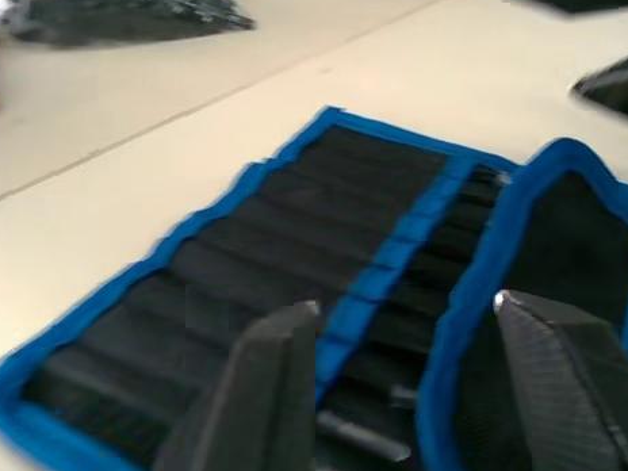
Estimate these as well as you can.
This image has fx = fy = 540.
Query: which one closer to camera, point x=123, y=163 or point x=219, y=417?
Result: It's point x=219, y=417.
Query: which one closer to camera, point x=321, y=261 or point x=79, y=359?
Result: It's point x=79, y=359.
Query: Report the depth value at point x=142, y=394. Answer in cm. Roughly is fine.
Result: Maybe 15 cm.
